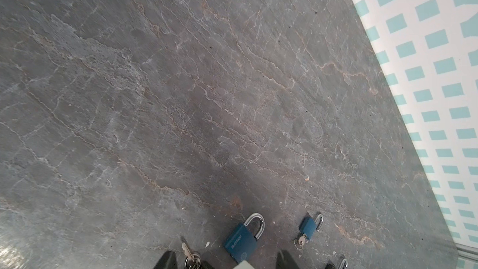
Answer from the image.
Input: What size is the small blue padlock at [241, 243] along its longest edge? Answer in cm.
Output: Approx. 6.5 cm
